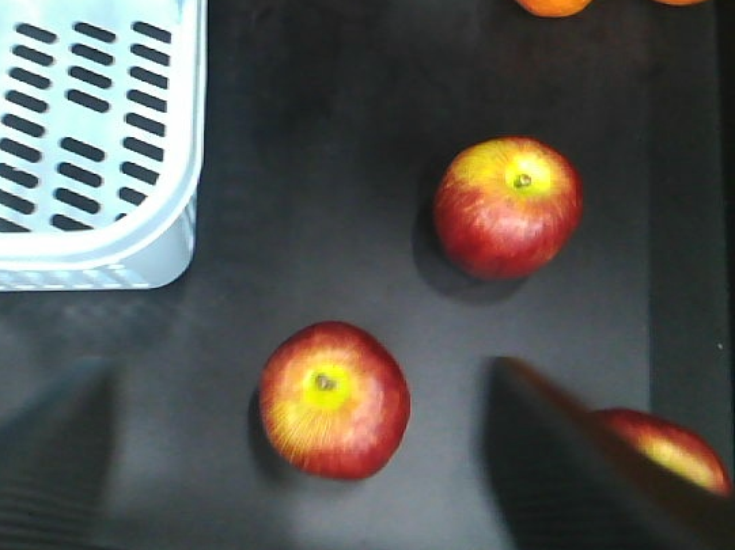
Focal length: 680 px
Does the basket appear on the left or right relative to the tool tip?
left

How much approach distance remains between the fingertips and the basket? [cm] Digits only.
37.3

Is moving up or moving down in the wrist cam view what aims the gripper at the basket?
up

